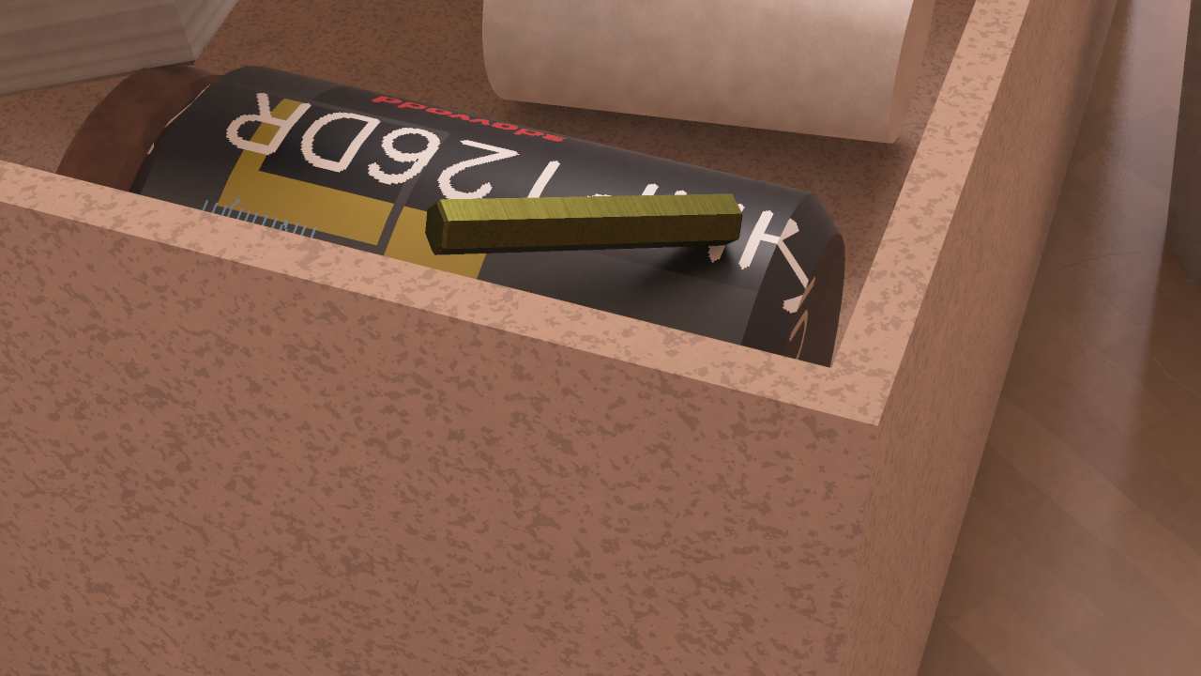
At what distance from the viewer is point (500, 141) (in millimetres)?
352

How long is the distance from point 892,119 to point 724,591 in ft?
0.882

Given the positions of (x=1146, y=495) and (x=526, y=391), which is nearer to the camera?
(x=526, y=391)

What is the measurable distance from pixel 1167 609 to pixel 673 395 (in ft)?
0.754

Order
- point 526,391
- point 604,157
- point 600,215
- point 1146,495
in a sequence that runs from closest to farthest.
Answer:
point 526,391
point 600,215
point 604,157
point 1146,495

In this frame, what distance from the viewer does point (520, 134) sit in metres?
0.356

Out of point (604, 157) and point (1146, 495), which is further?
point (1146, 495)

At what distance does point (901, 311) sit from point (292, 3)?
0.364 meters

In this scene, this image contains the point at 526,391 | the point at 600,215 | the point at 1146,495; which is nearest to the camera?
the point at 526,391

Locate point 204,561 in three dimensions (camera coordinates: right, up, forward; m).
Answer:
(-0.046, -0.026, 0.229)

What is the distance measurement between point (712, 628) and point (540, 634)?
2.1cm

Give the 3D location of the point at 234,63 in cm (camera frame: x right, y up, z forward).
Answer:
(-9.3, 7.0, 50.5)

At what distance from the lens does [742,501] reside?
7.52 inches

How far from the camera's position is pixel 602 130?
48.7 cm

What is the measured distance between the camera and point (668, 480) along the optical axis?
0.193m

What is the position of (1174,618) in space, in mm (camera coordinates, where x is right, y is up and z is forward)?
(111, -54, 383)

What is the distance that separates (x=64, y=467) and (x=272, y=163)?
5.03 inches

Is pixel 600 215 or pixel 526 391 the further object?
pixel 600 215

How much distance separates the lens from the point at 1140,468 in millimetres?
412

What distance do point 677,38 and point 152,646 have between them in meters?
0.239

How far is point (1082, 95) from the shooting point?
46.0cm

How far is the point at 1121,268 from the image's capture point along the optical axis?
0.459 meters

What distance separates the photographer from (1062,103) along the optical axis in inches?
14.72
